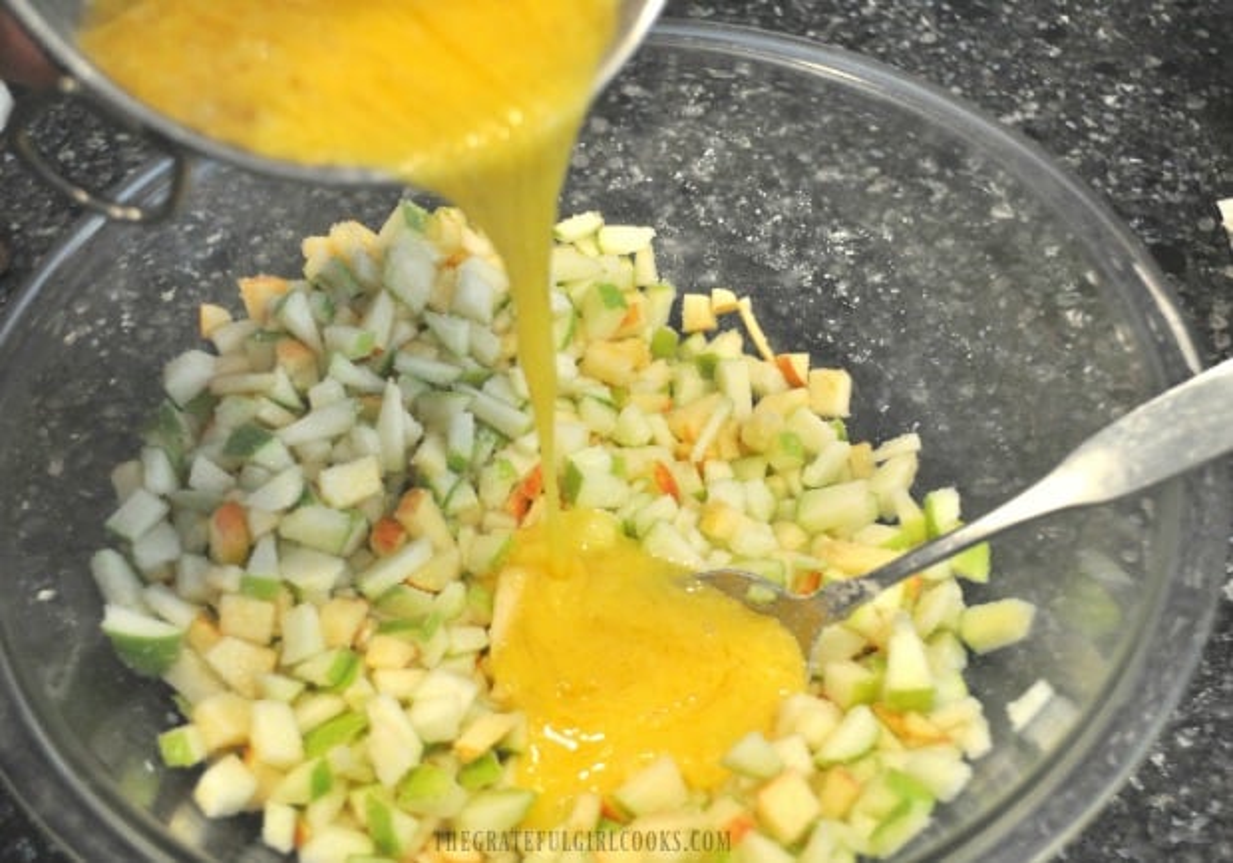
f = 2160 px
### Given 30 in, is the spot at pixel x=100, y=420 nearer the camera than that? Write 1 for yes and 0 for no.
1

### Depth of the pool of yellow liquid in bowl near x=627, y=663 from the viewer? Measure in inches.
About 18.3 in

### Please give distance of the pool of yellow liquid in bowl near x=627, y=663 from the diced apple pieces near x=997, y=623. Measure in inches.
About 3.2 in

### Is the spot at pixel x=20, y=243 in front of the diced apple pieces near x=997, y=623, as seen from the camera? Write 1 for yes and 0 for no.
0

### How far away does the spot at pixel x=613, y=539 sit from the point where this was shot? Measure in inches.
About 19.4 in

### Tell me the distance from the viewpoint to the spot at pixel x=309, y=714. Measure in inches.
About 17.8 in

